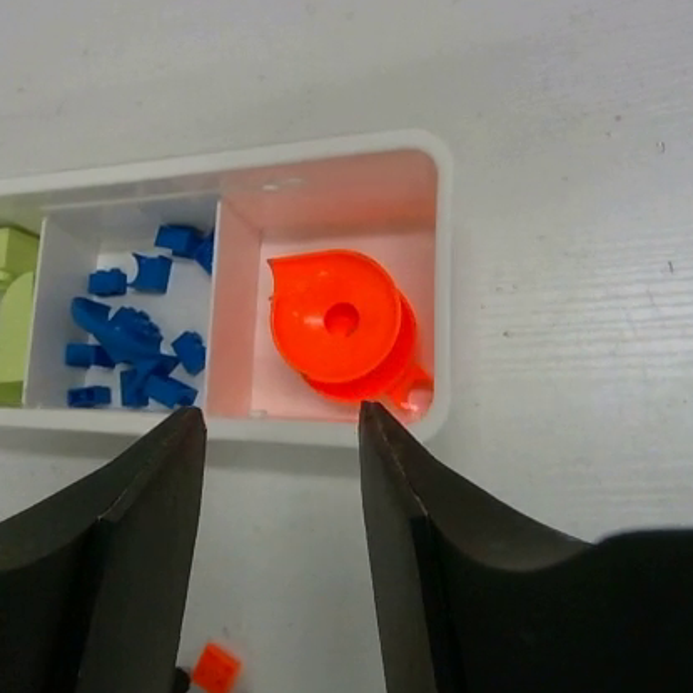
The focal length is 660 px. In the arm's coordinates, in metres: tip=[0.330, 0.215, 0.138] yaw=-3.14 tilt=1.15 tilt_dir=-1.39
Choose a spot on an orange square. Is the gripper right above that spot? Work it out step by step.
Orange square: at (217, 672)
Spot straight below the gripper: (406, 450)
Offset right in the picture: about -0.081 m
Offset up in the picture: about -0.085 m
Picture right, in the arm's axes = (cos(yaw), sin(yaw)) = (cos(-3.14), sin(-3.14)) = (-1.000, -0.002)
Picture up, in the arm's axes = (-sin(yaw), cos(yaw)) = (0.002, -1.000)
Move = offset right * picture right + offset up * picture up = -0.081 * (-1.000, -0.002) + (-0.085) * (0.002, -1.000) = (0.081, 0.085) m
Target = tip + move = (0.330, 0.215) + (0.081, 0.085) = (0.411, 0.300) m
Distance to move = sqrt(0.081^2 + 0.085^2) = 0.117 m
Lined up (within 0.02 m)? 0.117 >= 0.02, so no
